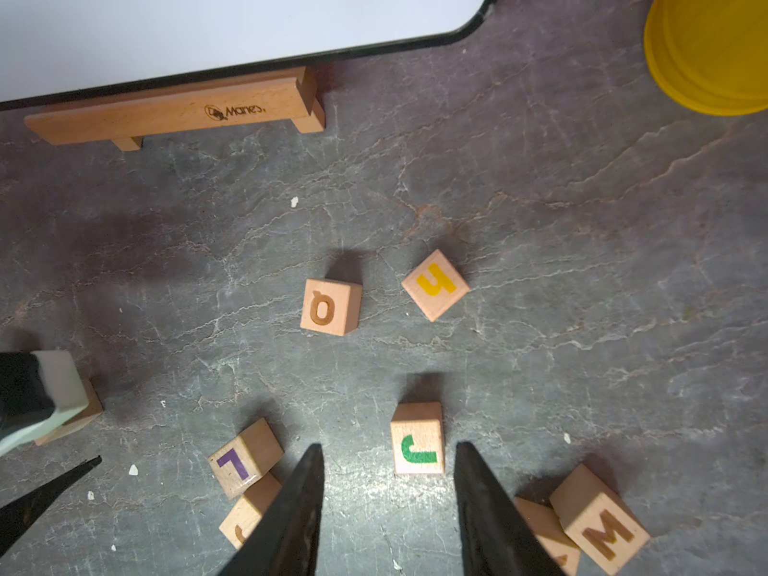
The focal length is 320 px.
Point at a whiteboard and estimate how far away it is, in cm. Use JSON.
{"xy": [9, 49], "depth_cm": 18.8}
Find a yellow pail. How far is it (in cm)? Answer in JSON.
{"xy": [735, 54], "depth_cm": 15.3}
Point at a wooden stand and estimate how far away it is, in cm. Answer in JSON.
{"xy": [265, 97], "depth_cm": 17.9}
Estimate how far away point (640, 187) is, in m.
0.195
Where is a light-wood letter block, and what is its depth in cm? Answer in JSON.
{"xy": [601, 524], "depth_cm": 17.1}
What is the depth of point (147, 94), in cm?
19.6
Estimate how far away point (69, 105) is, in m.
0.208
